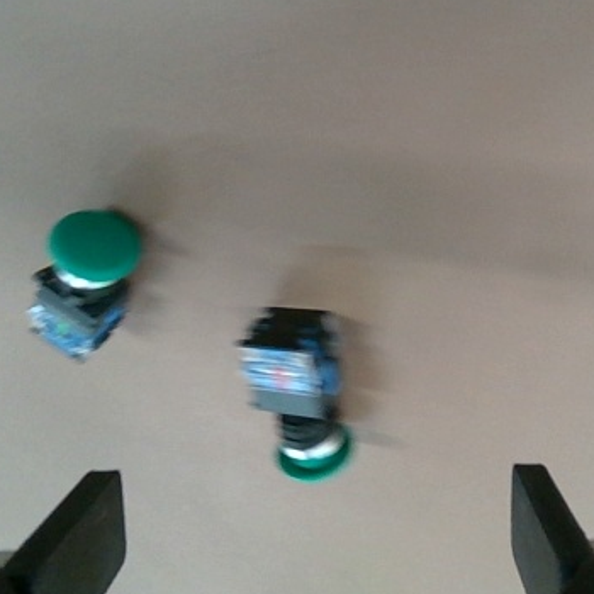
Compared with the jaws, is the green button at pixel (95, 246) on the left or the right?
Left
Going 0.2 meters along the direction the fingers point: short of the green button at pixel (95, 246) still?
No
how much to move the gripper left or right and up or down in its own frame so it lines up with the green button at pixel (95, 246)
Left: 0.106 meters, up: 0.045 meters
